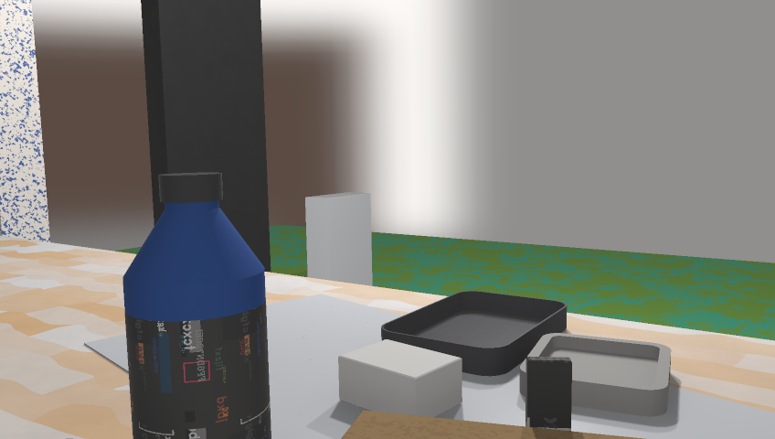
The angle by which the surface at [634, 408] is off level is 90 degrees.
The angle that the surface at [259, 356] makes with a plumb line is 0 degrees.
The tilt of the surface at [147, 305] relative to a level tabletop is 90 degrees.
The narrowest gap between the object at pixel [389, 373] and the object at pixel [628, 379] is 4.4 cm.
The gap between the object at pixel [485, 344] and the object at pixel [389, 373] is 4.4 cm.
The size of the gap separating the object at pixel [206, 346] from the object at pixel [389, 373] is 8.4 cm.
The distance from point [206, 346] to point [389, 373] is 14.4 cm.
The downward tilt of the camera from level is 7 degrees.
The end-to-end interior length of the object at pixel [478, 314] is 16.4 cm.
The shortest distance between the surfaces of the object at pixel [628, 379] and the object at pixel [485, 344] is 0.9 cm.
